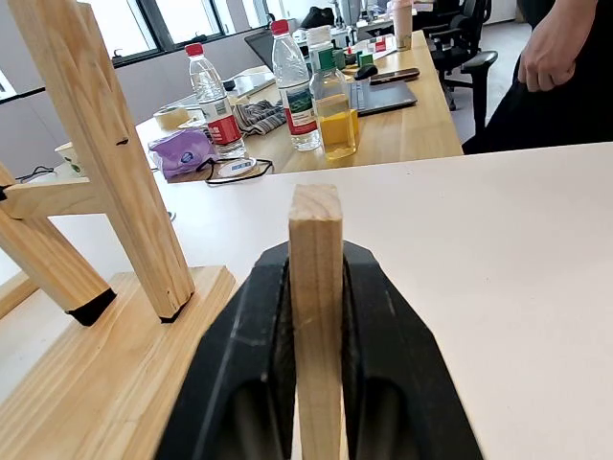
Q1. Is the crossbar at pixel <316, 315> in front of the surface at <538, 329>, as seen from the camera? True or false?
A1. true

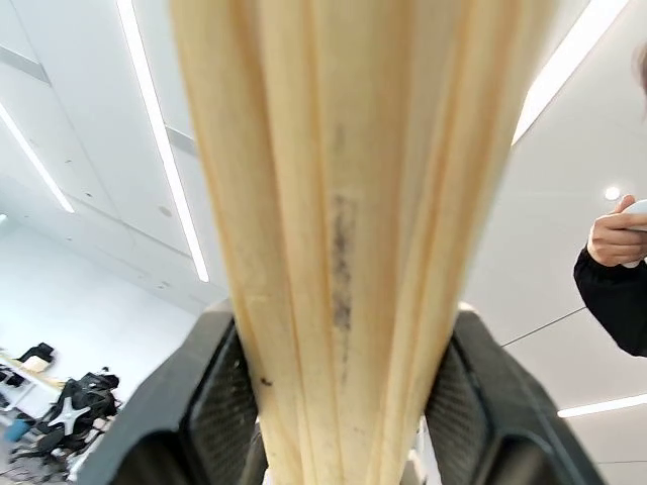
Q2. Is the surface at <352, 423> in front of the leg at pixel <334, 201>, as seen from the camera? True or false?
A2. false

